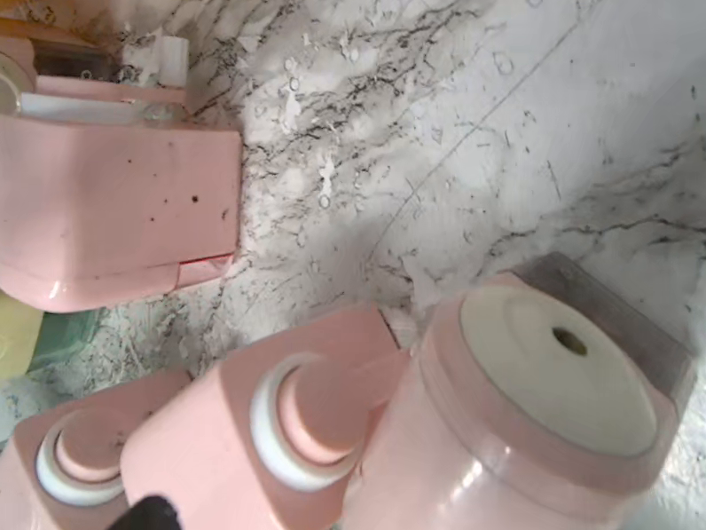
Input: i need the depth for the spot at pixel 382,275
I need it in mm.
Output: Estimated at 239 mm.
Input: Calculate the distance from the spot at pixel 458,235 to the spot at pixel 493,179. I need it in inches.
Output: It comes to 1.0 in.
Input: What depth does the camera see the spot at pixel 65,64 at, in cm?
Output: Somewhere near 30.5 cm.
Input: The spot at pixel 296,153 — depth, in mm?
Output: About 257 mm.
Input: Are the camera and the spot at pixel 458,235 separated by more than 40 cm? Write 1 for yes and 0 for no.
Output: 0
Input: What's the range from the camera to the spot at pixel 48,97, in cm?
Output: Approximately 22.5 cm.
